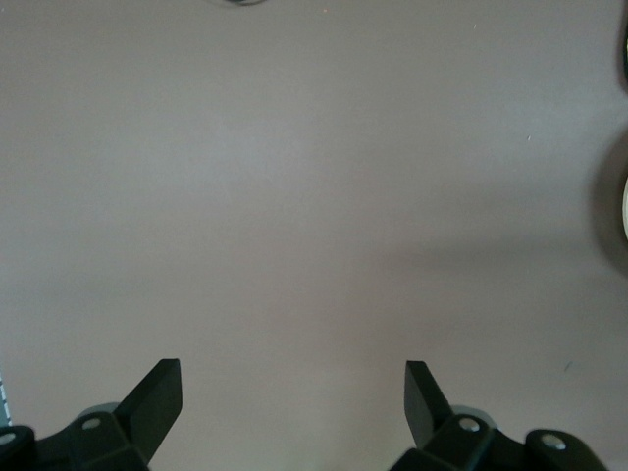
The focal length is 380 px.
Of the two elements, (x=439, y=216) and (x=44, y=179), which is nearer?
(x=439, y=216)

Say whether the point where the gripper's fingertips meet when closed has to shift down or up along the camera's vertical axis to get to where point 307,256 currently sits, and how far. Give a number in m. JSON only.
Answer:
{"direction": "up", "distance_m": 0.034}

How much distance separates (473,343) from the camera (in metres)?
0.631

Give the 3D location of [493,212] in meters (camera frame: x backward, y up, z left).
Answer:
(-0.591, 0.043, -0.275)

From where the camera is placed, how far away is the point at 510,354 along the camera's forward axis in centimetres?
62.9

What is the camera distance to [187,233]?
0.643 m

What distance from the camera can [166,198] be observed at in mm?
636

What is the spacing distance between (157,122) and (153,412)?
0.586 m

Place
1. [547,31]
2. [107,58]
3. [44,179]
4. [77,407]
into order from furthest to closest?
[77,407] > [44,179] > [107,58] > [547,31]

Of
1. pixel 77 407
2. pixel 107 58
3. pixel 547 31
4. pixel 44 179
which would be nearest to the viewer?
pixel 547 31

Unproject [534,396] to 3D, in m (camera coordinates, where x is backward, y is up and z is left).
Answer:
(-0.638, -0.266, -0.368)

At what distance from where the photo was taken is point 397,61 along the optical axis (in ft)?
1.853

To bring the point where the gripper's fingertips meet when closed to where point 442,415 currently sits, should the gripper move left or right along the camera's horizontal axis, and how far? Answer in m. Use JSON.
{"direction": "right", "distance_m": 0.048}

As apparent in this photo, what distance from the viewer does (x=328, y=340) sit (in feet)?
2.145

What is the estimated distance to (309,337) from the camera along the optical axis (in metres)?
0.656

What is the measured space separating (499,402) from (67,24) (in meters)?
0.946

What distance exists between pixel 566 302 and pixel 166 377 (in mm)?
656

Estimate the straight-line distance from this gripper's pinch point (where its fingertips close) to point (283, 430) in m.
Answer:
0.603

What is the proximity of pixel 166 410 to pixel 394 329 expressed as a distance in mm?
542

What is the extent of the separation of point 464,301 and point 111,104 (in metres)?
0.662

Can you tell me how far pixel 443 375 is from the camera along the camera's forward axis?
64.6 centimetres

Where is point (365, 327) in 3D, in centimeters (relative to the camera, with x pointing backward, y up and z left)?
(-64.3, -14.8, -8.2)

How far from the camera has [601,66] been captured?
1.777 ft

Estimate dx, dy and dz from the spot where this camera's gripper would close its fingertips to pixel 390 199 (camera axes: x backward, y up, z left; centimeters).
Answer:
(-43.7, 12.5, -12.5)

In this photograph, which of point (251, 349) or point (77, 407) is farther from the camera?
point (77, 407)

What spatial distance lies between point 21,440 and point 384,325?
1.907 ft

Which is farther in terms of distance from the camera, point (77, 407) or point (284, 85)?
point (77, 407)
